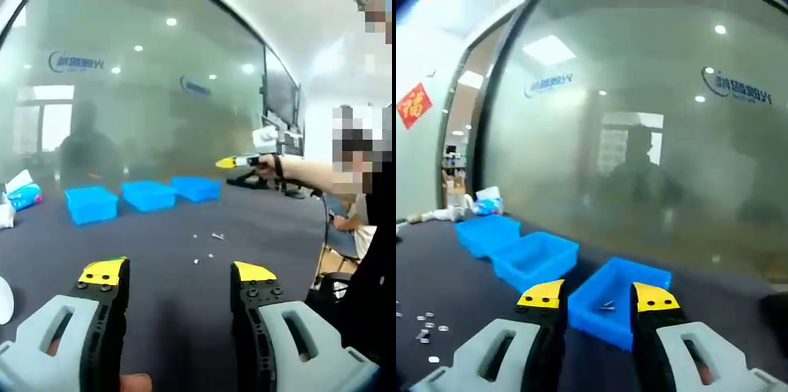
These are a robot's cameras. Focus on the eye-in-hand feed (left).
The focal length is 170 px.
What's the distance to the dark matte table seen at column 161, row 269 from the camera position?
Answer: Approximately 0.235 m.
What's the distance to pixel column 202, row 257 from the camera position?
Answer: Approximately 0.277 m.
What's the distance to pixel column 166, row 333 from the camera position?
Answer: Approximately 0.132 m.
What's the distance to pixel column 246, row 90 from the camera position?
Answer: Approximately 1.138 m.
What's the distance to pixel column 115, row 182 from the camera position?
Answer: Approximately 0.660 m.
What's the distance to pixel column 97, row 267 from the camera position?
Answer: Approximately 0.086 m.
